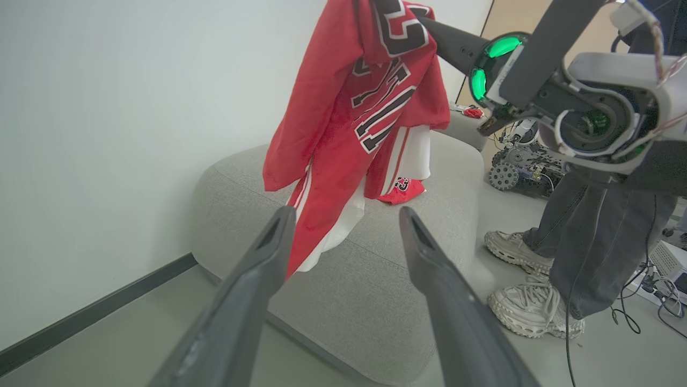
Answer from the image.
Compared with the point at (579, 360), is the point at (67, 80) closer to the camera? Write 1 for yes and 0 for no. 1
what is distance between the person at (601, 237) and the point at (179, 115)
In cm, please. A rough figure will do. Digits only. 97
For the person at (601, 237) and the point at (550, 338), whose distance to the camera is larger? point at (550, 338)
